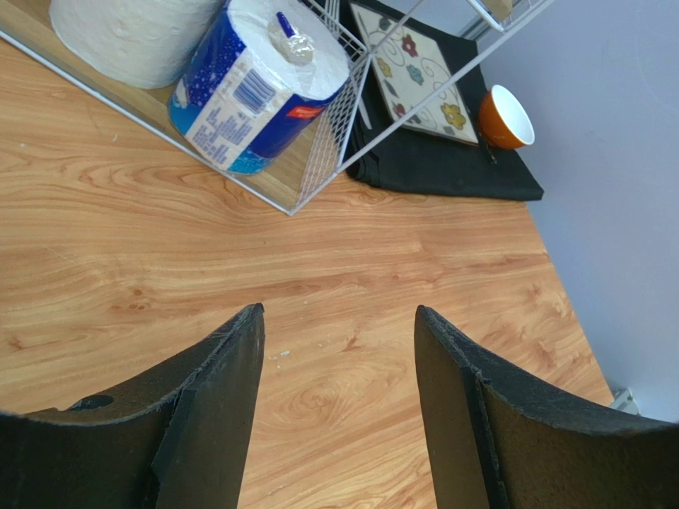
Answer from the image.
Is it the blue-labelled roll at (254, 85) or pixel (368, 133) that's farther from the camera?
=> pixel (368, 133)
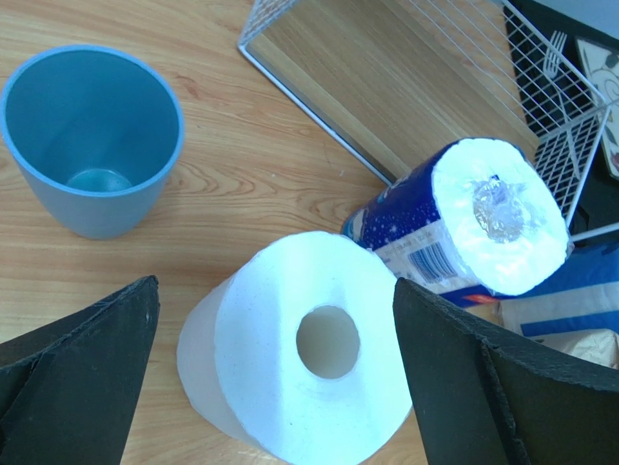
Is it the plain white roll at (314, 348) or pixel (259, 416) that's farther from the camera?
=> plain white roll at (314, 348)
